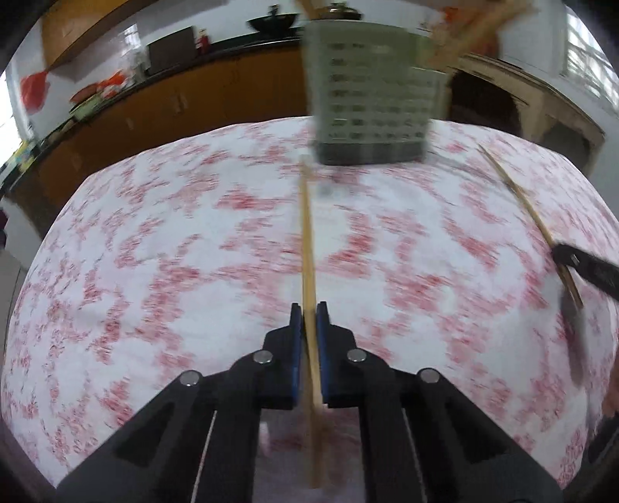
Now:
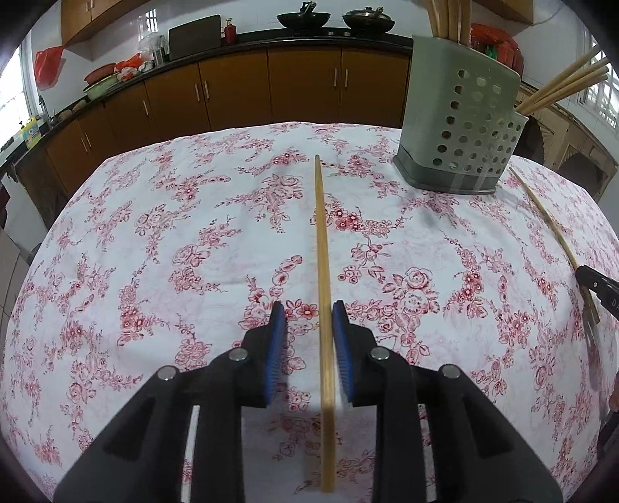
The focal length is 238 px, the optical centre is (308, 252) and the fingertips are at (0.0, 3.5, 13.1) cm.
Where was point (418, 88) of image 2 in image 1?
[310, 71]
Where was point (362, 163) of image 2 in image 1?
[278, 151]
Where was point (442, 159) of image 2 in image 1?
[341, 132]
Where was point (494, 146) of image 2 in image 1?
[402, 109]
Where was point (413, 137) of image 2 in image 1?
[315, 118]
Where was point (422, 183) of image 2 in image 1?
[329, 159]
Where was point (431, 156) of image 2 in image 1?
[327, 132]
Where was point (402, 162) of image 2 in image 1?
[318, 144]
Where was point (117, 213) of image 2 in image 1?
[90, 220]
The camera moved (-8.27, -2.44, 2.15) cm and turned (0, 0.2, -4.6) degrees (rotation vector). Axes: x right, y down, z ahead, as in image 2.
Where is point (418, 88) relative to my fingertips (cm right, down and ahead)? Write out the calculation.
In image 1: (310, 71)
Lens distortion: too large to triangulate
Estimated depth ≈ 15.5 cm
Right of the camera ≈ 9.6 cm
Down from the camera ≈ -14.4 cm
Offset = (right, down, depth) - fingertips = (9.6, -14.4, 15.5) - (0.0, 3.5, 13.1) = (9.6, -17.9, 2.4) cm
Would closing now pinch that exact spot? no
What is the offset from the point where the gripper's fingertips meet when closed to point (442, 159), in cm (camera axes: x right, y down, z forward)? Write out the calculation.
In image 1: (341, 132)
Lens distortion: too large to triangulate
Estimated depth ≈ 18.0 cm
Right of the camera ≈ 12.1 cm
Down from the camera ≈ -8.5 cm
Offset = (right, down, depth) - fingertips = (12.1, -8.5, 18.0) - (0.0, 3.5, 13.1) = (12.1, -12.0, 4.9) cm
Would closing now pinch that exact spot? no
